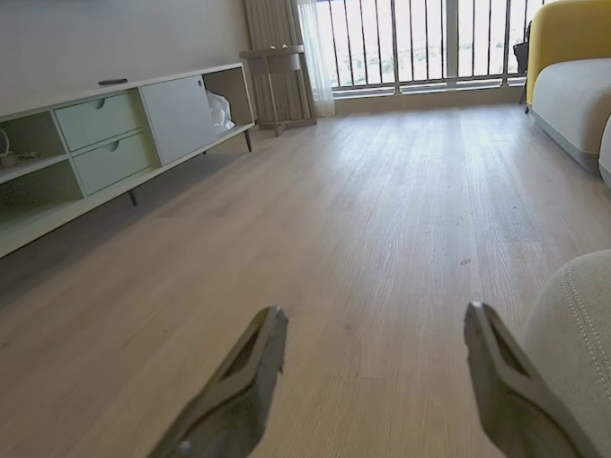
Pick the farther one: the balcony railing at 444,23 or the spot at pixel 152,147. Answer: The balcony railing at 444,23.
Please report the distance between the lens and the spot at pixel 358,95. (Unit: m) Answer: 3.64 meters.
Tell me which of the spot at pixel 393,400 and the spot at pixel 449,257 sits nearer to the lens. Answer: The spot at pixel 393,400.
